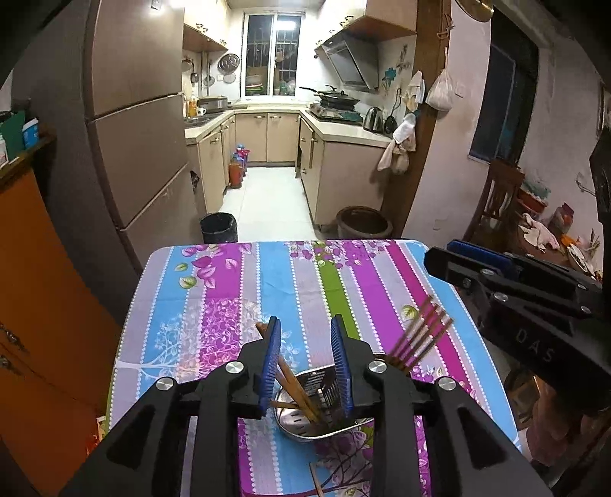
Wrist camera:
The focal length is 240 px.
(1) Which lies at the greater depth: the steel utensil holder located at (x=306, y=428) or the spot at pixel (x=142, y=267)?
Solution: the spot at pixel (x=142, y=267)
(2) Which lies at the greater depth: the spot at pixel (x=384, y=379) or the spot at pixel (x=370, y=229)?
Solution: the spot at pixel (x=370, y=229)
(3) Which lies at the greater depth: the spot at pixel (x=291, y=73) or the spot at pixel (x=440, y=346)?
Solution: the spot at pixel (x=291, y=73)
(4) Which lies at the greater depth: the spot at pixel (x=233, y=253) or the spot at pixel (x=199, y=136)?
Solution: the spot at pixel (x=199, y=136)
